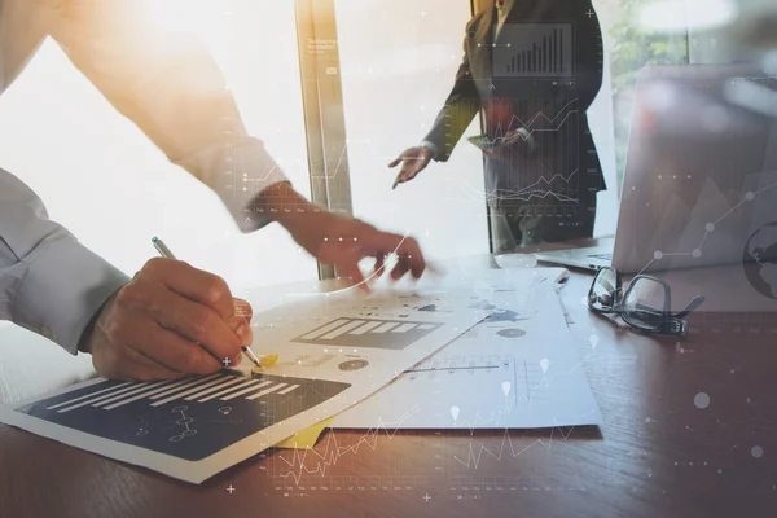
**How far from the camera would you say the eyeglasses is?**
The distance between the lens and the eyeglasses is 0.566 metres.

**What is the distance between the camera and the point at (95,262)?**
From the lens, the point at (95,262) is about 0.496 metres away.

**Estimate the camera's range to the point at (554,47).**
The distance from the camera to the point at (554,47) is 0.592 metres.

